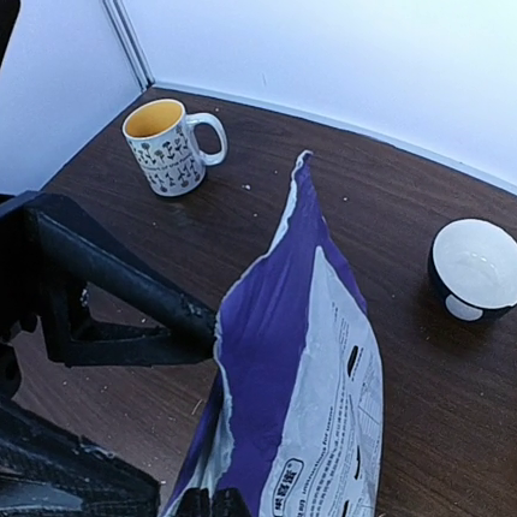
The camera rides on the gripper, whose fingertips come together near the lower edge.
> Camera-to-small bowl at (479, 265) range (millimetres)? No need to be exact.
Roughly 390 mm.
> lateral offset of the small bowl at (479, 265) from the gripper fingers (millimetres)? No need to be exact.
Just about 306 mm to the right.
